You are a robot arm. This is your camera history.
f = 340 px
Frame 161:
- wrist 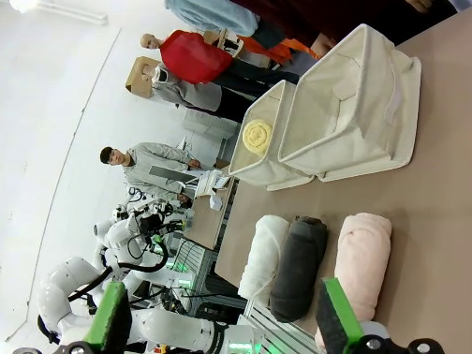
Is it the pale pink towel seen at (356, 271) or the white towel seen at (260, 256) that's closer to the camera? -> The pale pink towel
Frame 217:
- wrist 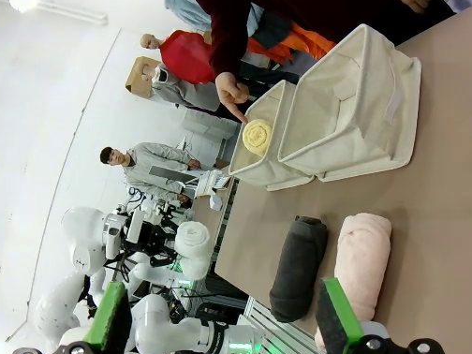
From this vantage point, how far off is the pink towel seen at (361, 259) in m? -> 0.455 meters
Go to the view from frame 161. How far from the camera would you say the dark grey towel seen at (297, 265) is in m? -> 0.621 meters
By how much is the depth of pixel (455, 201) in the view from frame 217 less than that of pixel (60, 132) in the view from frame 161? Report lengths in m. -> 3.824 meters
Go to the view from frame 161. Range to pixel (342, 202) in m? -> 0.652 meters
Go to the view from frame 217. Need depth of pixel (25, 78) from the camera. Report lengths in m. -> 4.036 meters
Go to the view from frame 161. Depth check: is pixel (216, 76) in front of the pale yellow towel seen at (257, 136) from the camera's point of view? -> No
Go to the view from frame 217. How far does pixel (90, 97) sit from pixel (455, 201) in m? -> 4.748 meters
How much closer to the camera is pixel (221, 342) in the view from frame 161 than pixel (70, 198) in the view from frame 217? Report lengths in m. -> 3.216 meters
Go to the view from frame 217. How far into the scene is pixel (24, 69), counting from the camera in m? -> 4.027 meters
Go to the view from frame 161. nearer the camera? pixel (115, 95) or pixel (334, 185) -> Pixel (334, 185)
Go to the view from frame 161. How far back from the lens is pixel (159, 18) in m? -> 4.156 meters
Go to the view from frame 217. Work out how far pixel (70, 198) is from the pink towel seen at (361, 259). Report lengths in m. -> 4.493 meters
